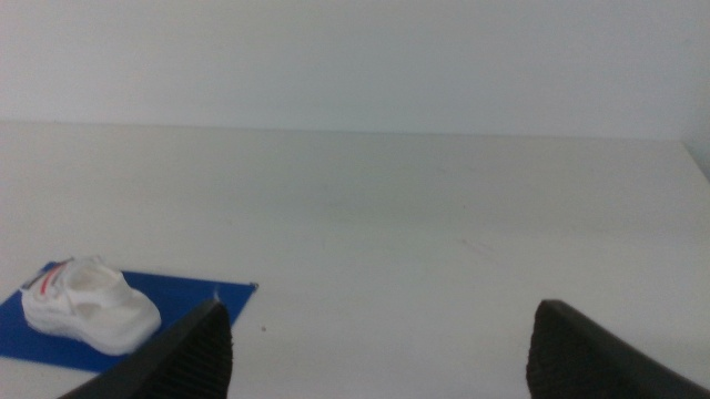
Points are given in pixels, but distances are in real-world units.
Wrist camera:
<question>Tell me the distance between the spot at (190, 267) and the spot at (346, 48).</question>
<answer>319 millimetres</answer>
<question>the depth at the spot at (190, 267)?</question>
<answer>443 millimetres</answer>
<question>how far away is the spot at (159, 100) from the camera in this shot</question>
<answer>682 millimetres</answer>
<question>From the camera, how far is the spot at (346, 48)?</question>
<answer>599 millimetres</answer>
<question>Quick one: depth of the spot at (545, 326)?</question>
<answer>109 millimetres</answer>
